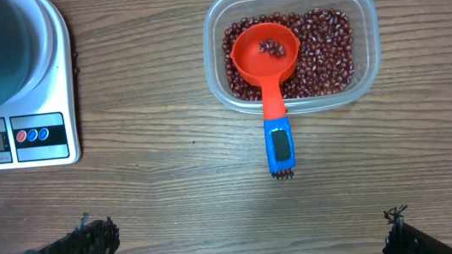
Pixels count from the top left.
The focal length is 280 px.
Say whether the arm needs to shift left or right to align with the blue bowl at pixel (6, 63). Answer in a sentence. Aligning the TCP with the blue bowl at pixel (6, 63) requires a shift to the left.
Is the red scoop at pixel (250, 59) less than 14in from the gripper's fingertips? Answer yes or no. Yes
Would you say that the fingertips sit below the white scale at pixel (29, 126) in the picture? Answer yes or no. Yes.
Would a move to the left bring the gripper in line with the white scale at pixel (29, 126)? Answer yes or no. Yes
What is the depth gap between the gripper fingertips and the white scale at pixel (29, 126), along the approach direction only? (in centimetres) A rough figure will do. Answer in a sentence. In the gripper's forward direction, the gap from the tips to the white scale at pixel (29, 126) measures 23cm.
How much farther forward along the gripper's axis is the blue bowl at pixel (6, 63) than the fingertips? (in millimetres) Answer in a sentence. In the gripper's forward direction, the gap from the tips to the blue bowl at pixel (6, 63) measures 195mm.
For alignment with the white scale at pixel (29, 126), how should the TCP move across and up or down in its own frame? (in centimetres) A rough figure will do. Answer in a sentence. To line the gripper up with the white scale at pixel (29, 126) in its own frame, it should move 27cm to the left and 6cm down.
